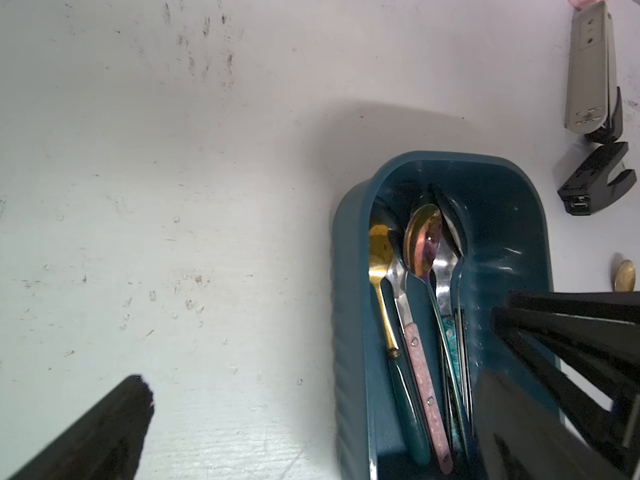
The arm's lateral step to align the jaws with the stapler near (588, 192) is 28cm right.
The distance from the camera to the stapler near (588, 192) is 35cm.
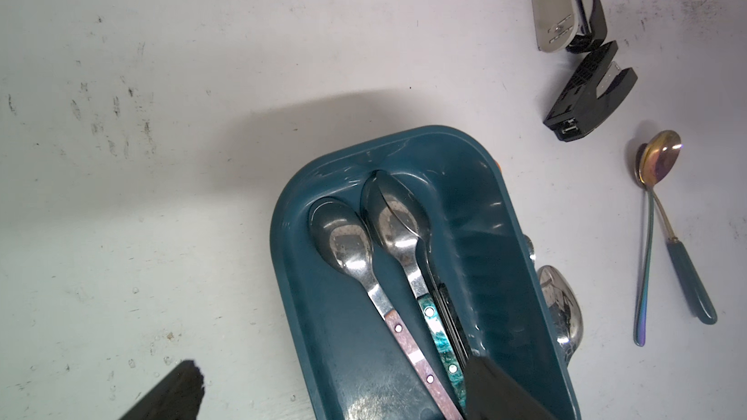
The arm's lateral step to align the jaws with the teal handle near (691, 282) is 38cm right.
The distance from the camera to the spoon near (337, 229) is 23cm.
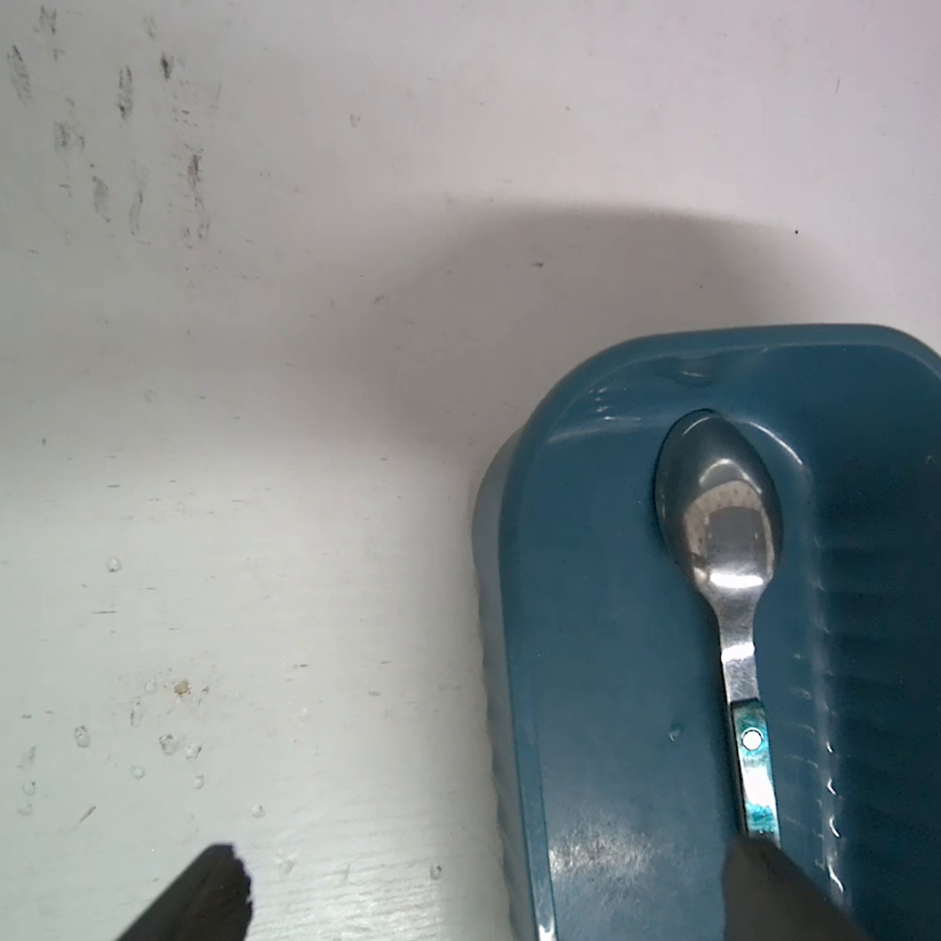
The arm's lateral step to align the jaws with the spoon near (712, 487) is 8cm right.
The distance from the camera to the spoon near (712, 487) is 22cm.
